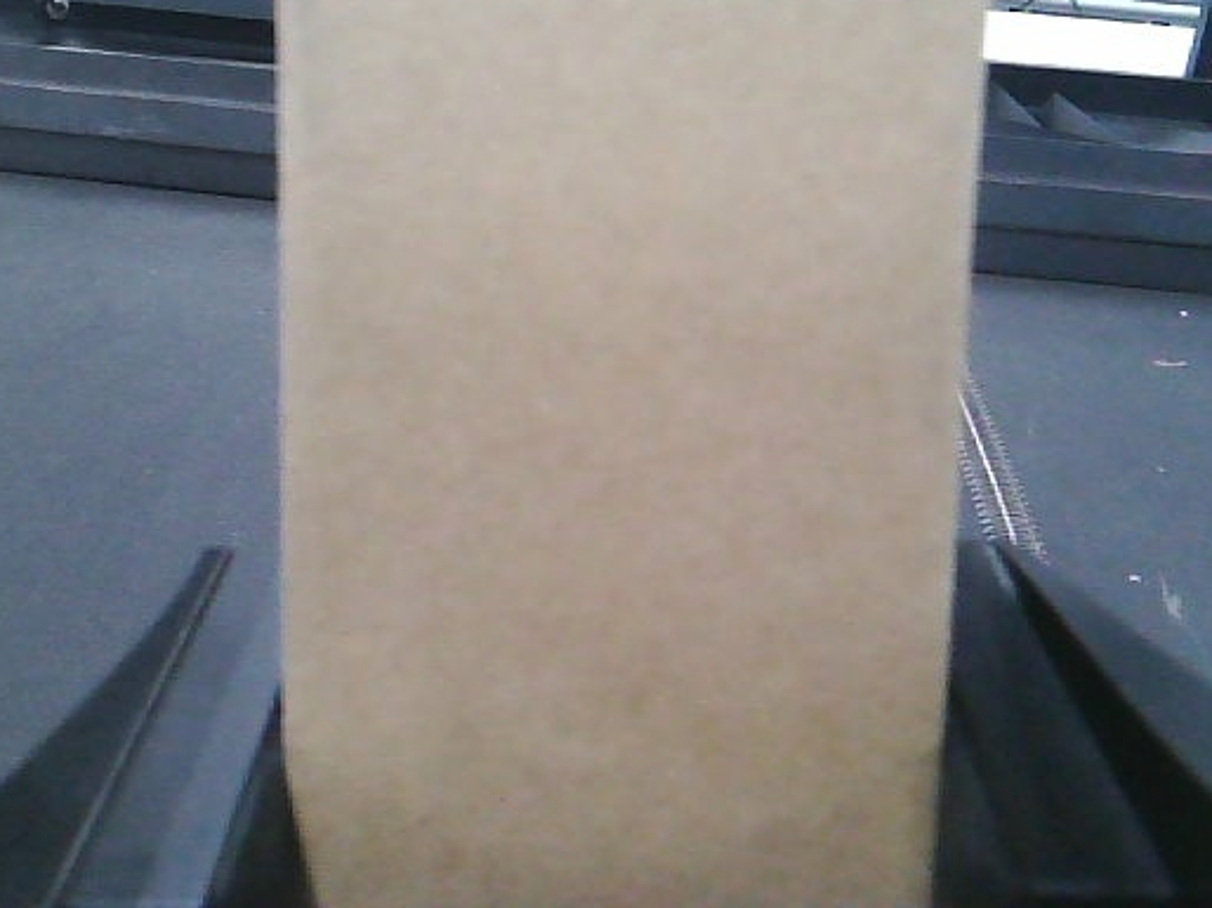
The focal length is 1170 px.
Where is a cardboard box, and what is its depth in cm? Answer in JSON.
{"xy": [618, 366], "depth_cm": 8.6}
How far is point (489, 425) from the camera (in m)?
0.087
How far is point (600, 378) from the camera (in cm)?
8.6
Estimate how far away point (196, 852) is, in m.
0.074
